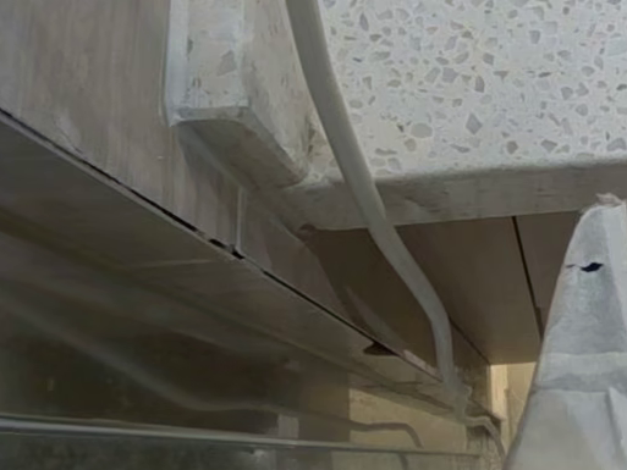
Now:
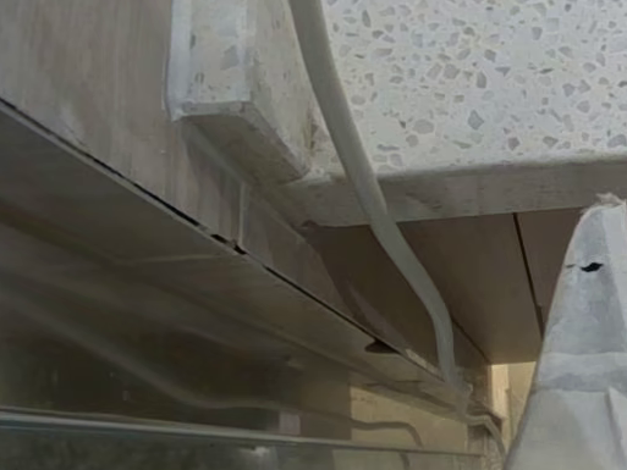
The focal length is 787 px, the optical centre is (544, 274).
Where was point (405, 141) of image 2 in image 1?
[403, 144]
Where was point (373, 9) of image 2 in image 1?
[371, 12]
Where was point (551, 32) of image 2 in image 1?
[550, 35]
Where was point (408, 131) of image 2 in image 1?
[407, 135]
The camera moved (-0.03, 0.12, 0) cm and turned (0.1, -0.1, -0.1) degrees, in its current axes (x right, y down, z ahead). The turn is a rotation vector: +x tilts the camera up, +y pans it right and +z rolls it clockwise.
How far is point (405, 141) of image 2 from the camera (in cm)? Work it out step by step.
In image 1: (403, 144)
Lens distortion: small
With the camera's turn undone = (403, 144) rotated by (-0.1, 0.1, 0.1) degrees = (405, 145)
Parallax in y = 145 - 141 = 4 px, too small to triangulate
Depth ≈ 20.8 cm
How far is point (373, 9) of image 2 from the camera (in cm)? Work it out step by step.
In image 1: (371, 12)
Lens distortion: small
With the camera's turn undone = (371, 12) rotated by (-0.1, 0.1, 0.1) degrees = (373, 13)
Parallax in y = 13 - 9 = 4 px, too small to triangulate
Depth ≈ 22.0 cm
